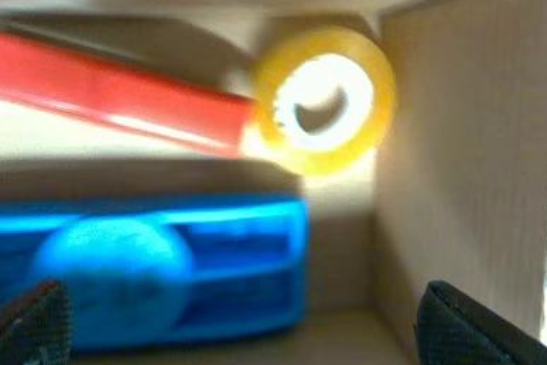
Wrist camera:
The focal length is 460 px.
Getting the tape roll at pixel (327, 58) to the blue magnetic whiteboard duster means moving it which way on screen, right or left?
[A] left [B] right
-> [A] left
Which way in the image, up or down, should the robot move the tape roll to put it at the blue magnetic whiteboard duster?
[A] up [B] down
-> [B] down
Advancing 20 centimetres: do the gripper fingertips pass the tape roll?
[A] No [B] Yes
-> [B] Yes
